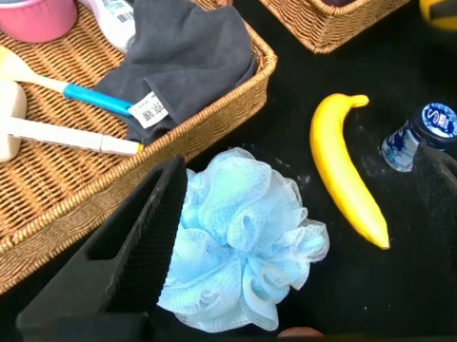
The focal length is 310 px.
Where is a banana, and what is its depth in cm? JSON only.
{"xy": [343, 181], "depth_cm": 31.6}
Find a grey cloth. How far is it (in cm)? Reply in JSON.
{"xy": [188, 62], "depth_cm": 31.4}
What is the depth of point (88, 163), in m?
0.301
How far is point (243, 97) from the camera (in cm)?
30.4
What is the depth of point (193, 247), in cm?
19.7
